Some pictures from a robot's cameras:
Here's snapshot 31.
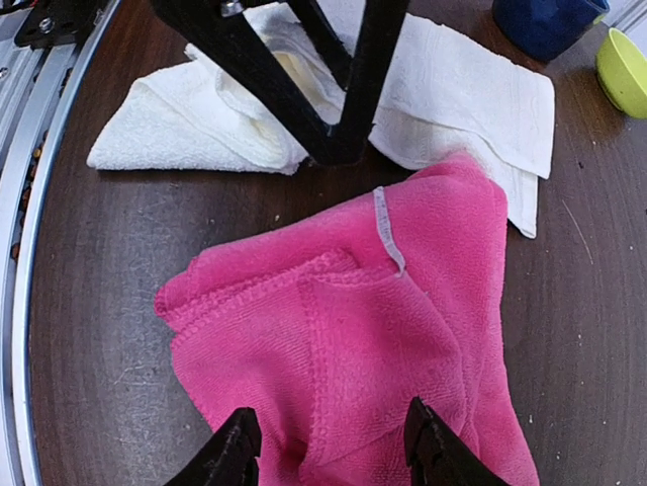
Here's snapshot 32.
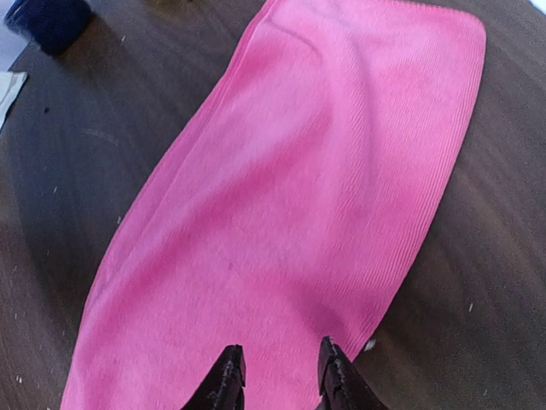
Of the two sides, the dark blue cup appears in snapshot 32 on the left.
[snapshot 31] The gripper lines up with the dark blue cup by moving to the right.
